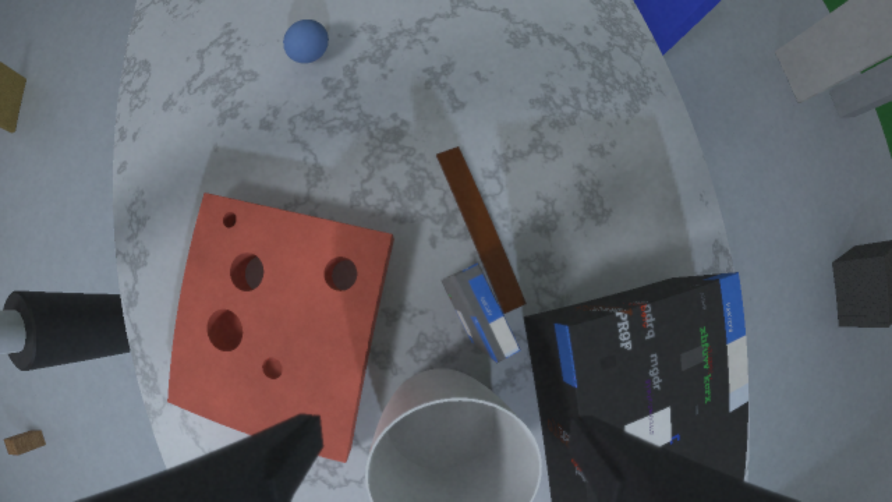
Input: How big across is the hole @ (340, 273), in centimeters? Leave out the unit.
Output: 2.4
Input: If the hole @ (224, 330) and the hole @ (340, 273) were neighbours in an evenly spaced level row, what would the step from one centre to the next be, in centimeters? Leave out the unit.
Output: 9.9
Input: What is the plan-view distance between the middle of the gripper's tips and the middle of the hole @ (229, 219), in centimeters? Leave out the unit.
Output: 17.3
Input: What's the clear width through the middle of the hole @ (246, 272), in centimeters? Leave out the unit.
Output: 2.8
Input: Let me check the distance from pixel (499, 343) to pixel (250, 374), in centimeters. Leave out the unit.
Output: 17.8
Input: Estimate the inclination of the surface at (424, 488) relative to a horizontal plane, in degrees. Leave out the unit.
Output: 86
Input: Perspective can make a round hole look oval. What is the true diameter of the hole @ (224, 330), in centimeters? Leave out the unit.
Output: 3.1
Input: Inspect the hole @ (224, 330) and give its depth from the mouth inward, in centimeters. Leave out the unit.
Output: 2.1
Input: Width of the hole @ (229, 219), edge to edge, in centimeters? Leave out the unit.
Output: 1.2
